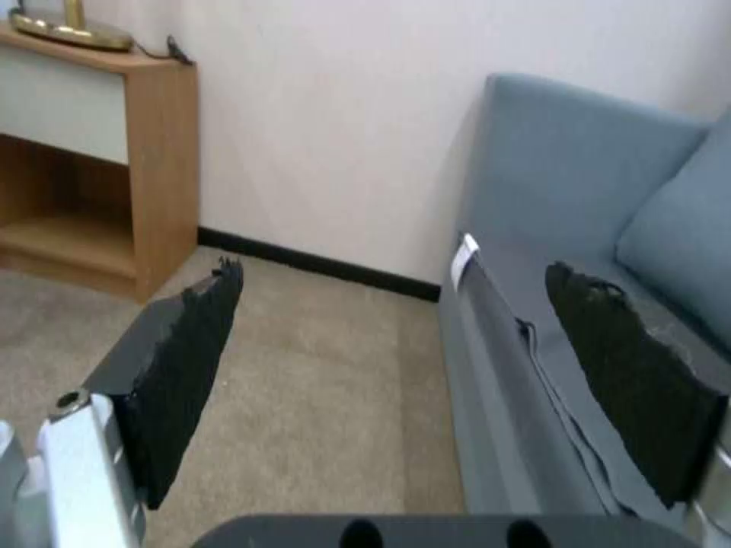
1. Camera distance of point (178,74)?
0.970 m
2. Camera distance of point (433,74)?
1.044 m
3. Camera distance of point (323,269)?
1.250 m
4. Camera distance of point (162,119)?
0.933 m
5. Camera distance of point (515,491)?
0.483 m
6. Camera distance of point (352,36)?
1.021 m
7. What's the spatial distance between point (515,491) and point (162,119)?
0.985 m
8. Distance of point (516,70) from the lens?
1.028 m
